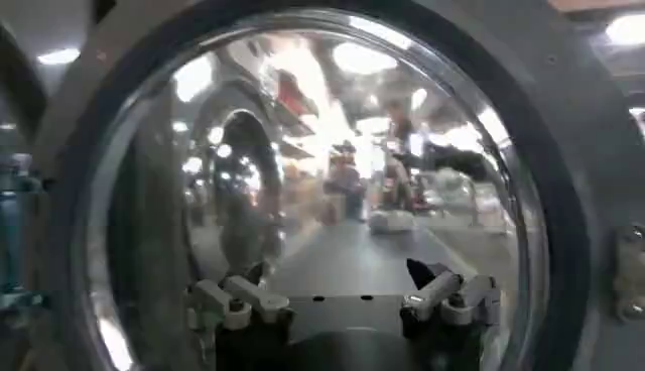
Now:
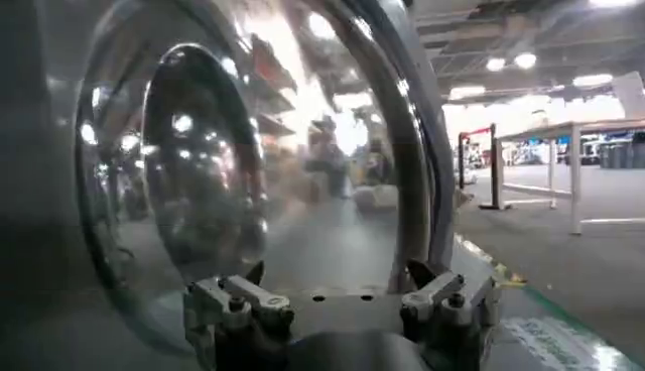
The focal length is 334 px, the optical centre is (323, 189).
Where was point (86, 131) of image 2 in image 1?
[186, 168]
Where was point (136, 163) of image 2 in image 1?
[207, 185]
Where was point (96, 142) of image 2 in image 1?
[190, 174]
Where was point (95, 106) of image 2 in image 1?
[191, 153]
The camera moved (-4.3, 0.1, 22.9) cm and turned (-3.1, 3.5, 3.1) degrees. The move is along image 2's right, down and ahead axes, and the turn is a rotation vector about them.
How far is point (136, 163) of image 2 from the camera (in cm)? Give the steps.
Match in image 1: (207, 185)
Lens distortion: small
Without the rotation = (207, 185) rotated by (3.1, -3.5, -3.1) degrees = (183, 174)
Shift in x = 183 − 136 = 47 px
Pixels from centre = 183 − 323 = -140 px
Depth = (focal length × move right − pixels from centre × move ahead) / shift = (334 × (-4.3) − (-140) × 22.9) / 47 = (-1436.2 − (-3206)) / 47 = 1769.8 / 47 = 37.7 cm
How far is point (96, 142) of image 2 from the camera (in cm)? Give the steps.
Match in image 1: (190, 174)
Lens distortion: small
Without the rotation = (190, 174) rotated by (3.1, -3.5, -3.1) degrees = (164, 163)
Shift in x = 164 − 96 = 68 px
Pixels from centre = 164 − 323 = -159 px
Depth = (focal length × move right − pixels from centre × move ahead) / shift = (334 × (-4.3) − (-159) × 22.9) / 68 = (-1436.2 − (-3641.1)) / 68 = 2204.9 / 68 = 32.4 cm
